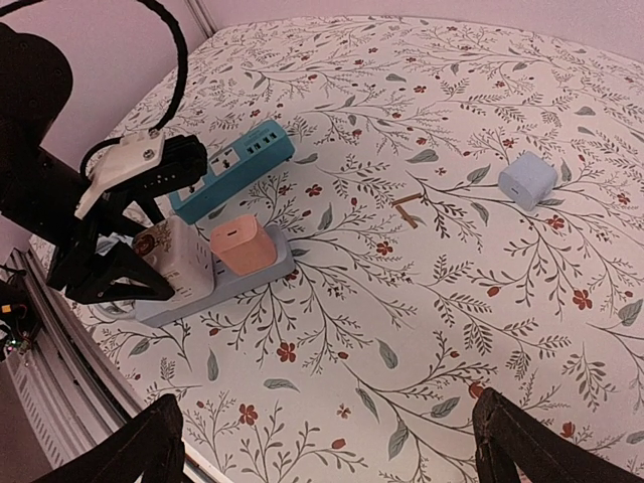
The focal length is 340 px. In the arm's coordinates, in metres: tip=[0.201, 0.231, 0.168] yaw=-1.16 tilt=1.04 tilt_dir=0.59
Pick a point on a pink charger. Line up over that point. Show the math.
Pink charger: at (239, 242)
Spot straight below the gripper: (389, 426)
Gap right in the image ≈ -0.095 m
Gap up in the image ≈ 0.135 m
Image right, in the arm's axes = (cos(yaw), sin(yaw)) = (cos(-1.16), sin(-1.16)) = (0.399, -0.917)
Image up, in the arm's axes = (-sin(yaw), cos(yaw)) = (0.917, 0.399)
Move = gap right × image right + gap up × image up = -0.095 × (0.399, -0.917) + 0.135 × (0.917, 0.399) = (0.086, 0.141) m
New position = tip + move = (0.201, 0.231) + (0.086, 0.141) = (0.287, 0.372) m
Length of the move = √(0.086² + 0.141²) = 0.165 m
Lined up already (within 0.02 m)? 0.165 ≥ 0.02, so no
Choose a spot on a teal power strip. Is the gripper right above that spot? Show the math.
Teal power strip: at (265, 148)
Spot straight below the gripper: (389, 426)
Gap right in the image ≈ -0.105 m
Gap up in the image ≈ 0.286 m
Image right, in the arm's axes = (cos(yaw), sin(yaw)) = (cos(-1.16), sin(-1.16)) = (0.399, -0.917)
Image up, in the arm's axes = (-sin(yaw), cos(yaw)) = (0.917, 0.399)
Move = gap right × image right + gap up × image up = -0.105 × (0.399, -0.917) + 0.286 × (0.917, 0.399) = (0.220, 0.210) m
New position = tip + move = (0.201, 0.231) + (0.220, 0.210) = (0.421, 0.441) m
Length of the move = √(0.220² + 0.210²) = 0.304 m
Lined up (within 0.02 m)? 0.304 ≥ 0.02, so no
